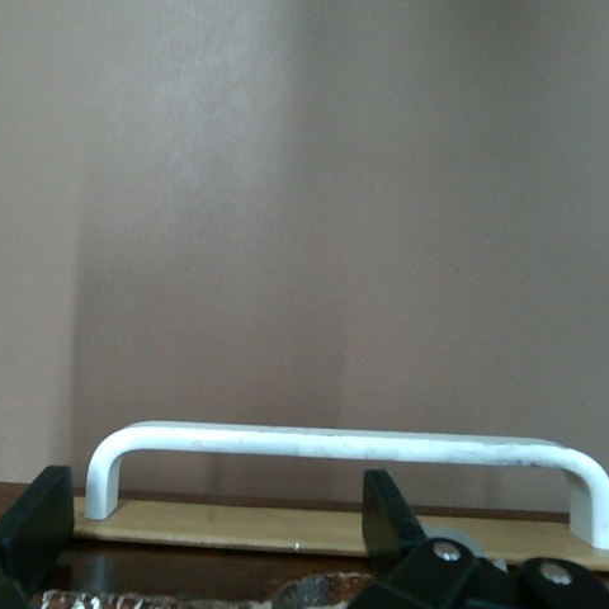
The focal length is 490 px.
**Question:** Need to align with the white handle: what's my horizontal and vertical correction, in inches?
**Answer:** 4.8 inches right, 0.0 inches down.

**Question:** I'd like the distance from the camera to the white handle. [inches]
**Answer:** 6.2 inches.

